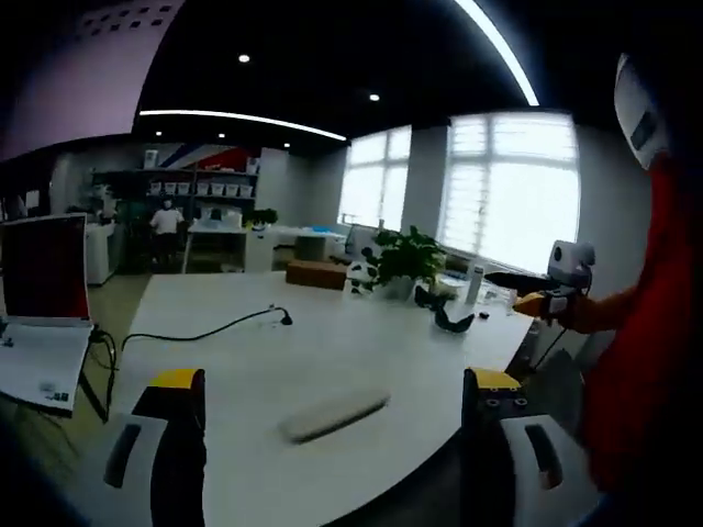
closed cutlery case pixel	<332, 415>
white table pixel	<231, 362>
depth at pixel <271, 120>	11.8 feet
